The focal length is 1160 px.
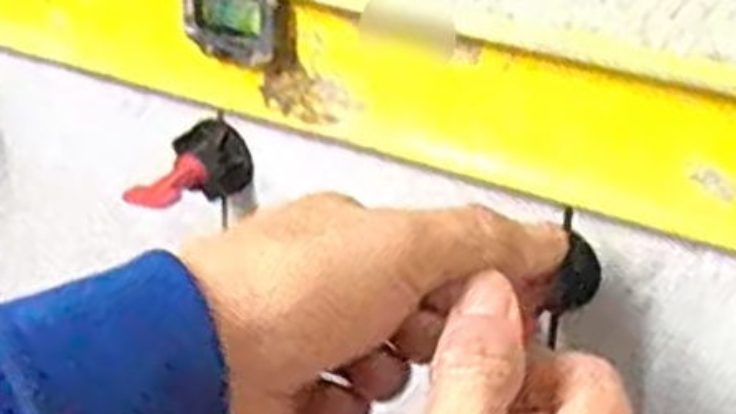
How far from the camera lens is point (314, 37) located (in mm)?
435

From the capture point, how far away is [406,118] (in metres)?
0.432

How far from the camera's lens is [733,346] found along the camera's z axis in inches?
15.11

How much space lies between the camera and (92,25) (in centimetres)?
49.1

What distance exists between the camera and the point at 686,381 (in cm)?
39.7

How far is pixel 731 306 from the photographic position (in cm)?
37.8

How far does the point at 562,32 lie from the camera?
39.7 cm

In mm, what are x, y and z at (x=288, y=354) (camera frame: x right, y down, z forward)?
(-22, 40, 312)

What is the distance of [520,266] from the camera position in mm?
359

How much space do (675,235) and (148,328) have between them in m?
0.182

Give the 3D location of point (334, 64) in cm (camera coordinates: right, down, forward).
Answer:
(-1.2, -5.3, 43.6)

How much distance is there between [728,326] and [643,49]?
96 mm

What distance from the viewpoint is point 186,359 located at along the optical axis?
11.66 inches

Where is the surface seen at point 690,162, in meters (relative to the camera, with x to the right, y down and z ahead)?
(0.105, -0.014, 0.377)

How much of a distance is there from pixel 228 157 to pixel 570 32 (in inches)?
5.98
